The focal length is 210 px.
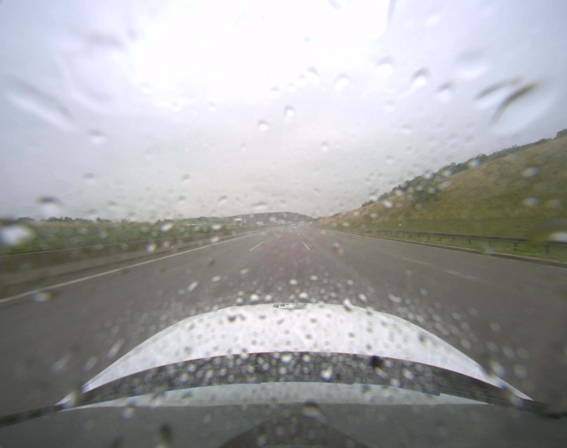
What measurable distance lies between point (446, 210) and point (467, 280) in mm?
20301

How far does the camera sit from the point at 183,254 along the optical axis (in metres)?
11.5

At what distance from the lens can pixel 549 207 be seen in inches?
510

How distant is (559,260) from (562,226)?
6051mm

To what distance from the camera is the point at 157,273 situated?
22.7 ft

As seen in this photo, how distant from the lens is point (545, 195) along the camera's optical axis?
14.0m

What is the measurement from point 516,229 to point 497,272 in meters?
10.8

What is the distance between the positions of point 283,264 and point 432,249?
896 cm

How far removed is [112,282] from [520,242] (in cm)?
1668

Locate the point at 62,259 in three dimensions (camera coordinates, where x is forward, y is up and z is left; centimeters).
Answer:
(693, -117, 735)

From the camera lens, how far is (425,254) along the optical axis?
9968 mm

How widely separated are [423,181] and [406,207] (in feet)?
16.0

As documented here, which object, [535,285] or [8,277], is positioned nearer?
[535,285]

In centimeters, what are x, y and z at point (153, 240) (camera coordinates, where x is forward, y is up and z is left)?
(1163, -95, 736)

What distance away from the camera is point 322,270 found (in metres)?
6.92

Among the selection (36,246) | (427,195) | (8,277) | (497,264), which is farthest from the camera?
(427,195)

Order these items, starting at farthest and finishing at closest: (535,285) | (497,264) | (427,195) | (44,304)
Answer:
(427,195) > (497,264) > (535,285) > (44,304)

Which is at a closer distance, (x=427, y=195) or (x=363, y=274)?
(x=363, y=274)

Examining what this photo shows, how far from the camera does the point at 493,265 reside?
7.46 m

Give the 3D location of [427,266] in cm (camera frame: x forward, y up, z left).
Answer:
(737, -151, -485)

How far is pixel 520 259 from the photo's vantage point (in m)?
8.78

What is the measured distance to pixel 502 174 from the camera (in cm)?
2050

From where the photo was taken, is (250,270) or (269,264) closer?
(250,270)
